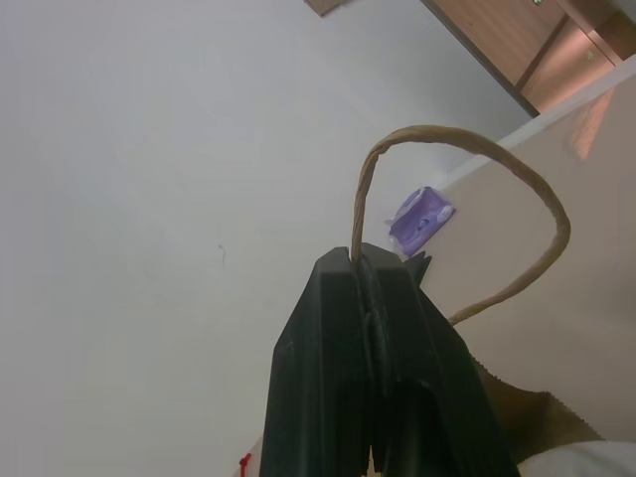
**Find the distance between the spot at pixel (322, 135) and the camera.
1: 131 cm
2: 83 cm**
2

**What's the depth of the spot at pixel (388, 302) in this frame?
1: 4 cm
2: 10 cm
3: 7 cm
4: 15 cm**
3

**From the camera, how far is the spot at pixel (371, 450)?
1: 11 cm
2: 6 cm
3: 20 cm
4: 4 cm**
2

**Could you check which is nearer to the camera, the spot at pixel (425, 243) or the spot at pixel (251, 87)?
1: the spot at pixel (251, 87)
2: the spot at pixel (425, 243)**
2

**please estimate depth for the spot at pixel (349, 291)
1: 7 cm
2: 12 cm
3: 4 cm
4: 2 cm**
1

